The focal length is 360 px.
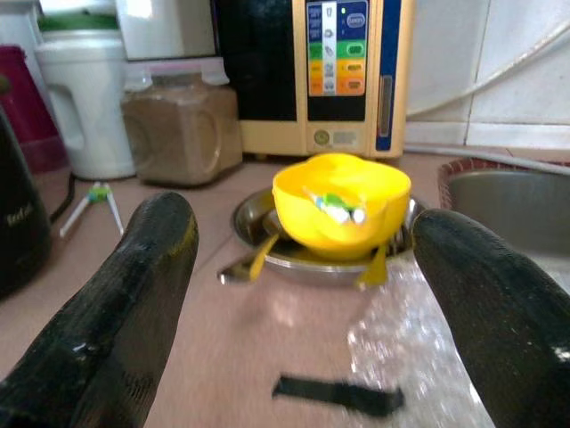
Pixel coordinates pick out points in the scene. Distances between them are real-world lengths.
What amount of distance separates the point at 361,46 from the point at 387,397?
1.207ft

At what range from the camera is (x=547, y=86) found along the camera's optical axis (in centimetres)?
50.6

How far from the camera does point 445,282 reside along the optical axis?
0.286ft

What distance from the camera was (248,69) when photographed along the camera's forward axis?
1.491 feet

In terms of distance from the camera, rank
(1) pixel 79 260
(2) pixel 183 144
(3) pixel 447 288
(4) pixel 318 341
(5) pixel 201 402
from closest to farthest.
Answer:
1. (3) pixel 447 288
2. (5) pixel 201 402
3. (4) pixel 318 341
4. (1) pixel 79 260
5. (2) pixel 183 144

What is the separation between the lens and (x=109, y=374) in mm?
57

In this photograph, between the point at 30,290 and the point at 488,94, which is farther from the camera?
the point at 488,94

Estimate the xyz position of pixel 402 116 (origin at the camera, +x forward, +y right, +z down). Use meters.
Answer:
(0.433, 0.139, -0.115)

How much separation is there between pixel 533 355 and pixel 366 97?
0.405m

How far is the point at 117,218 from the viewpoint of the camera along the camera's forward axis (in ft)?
1.199

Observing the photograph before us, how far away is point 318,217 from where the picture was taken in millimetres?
237

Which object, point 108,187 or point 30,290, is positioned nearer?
point 30,290

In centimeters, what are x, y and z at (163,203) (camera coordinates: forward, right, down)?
(9.3, -3.2, -0.2)

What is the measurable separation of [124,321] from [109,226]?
33.1cm

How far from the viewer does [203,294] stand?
0.834 feet

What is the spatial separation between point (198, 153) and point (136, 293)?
0.367 m

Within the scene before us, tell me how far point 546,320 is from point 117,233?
1.151 feet

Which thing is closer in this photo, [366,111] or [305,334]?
[305,334]

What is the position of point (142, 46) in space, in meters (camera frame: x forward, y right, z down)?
(0.396, -0.161, -0.183)

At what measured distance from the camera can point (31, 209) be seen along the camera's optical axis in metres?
0.274

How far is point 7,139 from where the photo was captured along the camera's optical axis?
10.24 inches

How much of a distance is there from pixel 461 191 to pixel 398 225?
0.266m

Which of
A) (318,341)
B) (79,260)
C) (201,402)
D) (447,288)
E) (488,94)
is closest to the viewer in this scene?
(447,288)
